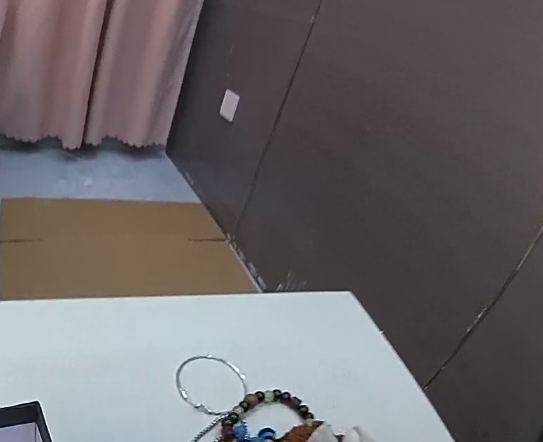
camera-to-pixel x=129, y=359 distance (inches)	10.4
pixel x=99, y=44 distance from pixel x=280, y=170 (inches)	31.6
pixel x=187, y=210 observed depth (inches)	56.0
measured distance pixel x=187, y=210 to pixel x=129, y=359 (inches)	46.5
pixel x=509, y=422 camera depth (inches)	22.2
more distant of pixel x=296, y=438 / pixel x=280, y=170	pixel x=280, y=170
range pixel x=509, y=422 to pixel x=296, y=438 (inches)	21.3
